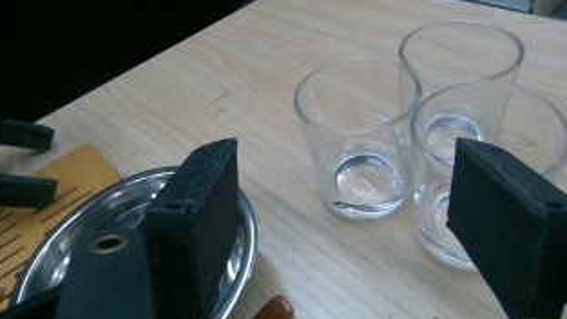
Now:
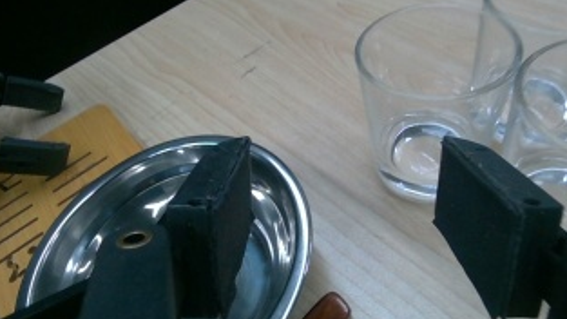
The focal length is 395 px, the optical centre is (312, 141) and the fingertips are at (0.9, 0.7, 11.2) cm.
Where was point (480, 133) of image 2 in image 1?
[406, 161]
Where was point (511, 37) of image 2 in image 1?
[414, 83]
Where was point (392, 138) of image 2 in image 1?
[335, 168]
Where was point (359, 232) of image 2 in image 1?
[305, 246]
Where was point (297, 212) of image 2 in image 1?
[247, 226]
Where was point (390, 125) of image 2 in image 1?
[332, 157]
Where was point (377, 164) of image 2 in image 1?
[323, 189]
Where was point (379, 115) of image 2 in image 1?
[322, 148]
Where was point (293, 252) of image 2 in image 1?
[241, 259]
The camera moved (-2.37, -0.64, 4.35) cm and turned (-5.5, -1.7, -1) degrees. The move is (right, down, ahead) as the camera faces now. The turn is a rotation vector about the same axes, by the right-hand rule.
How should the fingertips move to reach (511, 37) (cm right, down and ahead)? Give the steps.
Match in image 1: (414, 83)
Lens distortion: small
Corrected for the turn = (414, 83) rotated by (5.5, 1.7, 1) degrees = (430, 45)
Shift in x = 430 - 511 = -81 px
Pixels from centre = 430 - 312 = 118 px
Depth = (focal length × move right - pixels from centre × move ahead) / shift = (395 × (-2.37) - 118 × 4.35) / (-81) = (-936.15 - 513.3) / (-81) = -1449.45 / (-81) = 17.9 cm
Right of the camera = (x - centre x) × depth / focal length = (511 - 312) × 17.9 / 395 = 9.0 cm
Down from the camera = (y - centre y) × depth / focal length = (37 - 141) × 17.9 / 395 = -4.7 cm
Offset = (right, down, depth) - fingertips = (9.0, -4.7, 17.9) - (0.9, 0.7, 11.2) = (8.1, -5.4, 6.7) cm
Between the fingers? no
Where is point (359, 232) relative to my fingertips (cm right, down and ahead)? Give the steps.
Match in image 1: (305, 246)
Lens distortion: small
Corrected for the turn = (305, 246) rotated by (5.5, 1.7, 1) degrees = (315, 206)
Shift in x = 315 - 359 = -44 px
Pixels from centre = 315 - 312 = 3 px
Depth = (focal length × move right - pixels from centre × move ahead) / shift = (395 × (-2.37) - 3 × 4.35) / (-44) = (-936.15 - 13.05) / (-44) = -949.2 / (-44) = 21.6 cm
Right of the camera = (x - centre x) × depth / focal length = (359 - 312) × 21.6 / 395 = 2.6 cm
Down from the camera = (y - centre y) × depth / focal length = (232 - 141) × 21.6 / 395 = 5.0 cm
Offset = (right, down, depth) - fingertips = (2.6, 5.0, 21.6) - (0.9, 0.7, 11.2) = (1.7, 4.3, 10.4) cm
Between the fingers? no
